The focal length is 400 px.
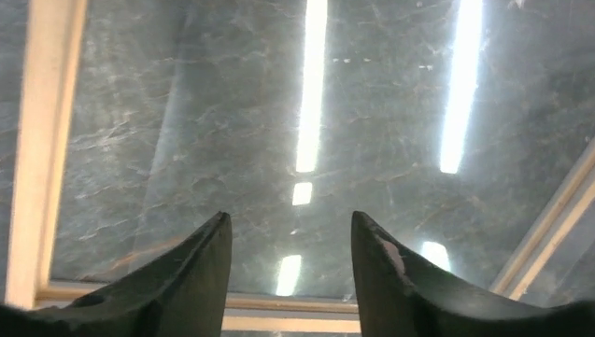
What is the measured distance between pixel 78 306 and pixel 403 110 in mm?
247

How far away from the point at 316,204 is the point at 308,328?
11.2 cm

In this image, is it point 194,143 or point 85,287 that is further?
point 85,287

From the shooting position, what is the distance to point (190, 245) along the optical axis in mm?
108

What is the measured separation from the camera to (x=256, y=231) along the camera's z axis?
295mm

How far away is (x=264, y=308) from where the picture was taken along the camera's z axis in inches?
12.83

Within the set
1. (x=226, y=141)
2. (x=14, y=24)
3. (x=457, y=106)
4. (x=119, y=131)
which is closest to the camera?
(x=14, y=24)

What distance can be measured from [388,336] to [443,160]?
25.0 cm

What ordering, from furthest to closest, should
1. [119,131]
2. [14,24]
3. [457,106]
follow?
[457,106] → [119,131] → [14,24]

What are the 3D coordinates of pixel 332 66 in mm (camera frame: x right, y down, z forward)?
(22, -63, 250)

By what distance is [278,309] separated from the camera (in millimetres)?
330

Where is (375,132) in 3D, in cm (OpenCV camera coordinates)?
(5.5, -2.5, 28.2)

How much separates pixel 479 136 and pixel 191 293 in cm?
28.2

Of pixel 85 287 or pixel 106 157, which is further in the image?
pixel 85 287

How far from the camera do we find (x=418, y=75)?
10.63 inches

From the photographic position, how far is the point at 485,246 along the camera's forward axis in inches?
15.04

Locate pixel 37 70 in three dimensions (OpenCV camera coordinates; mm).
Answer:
(-122, -46, 188)

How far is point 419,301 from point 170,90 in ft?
0.65

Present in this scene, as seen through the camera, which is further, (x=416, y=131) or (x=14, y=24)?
(x=416, y=131)

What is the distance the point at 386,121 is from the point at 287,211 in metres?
0.10

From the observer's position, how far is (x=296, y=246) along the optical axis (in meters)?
0.31

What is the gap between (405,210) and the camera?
0.33 m

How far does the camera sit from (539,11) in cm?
27.2
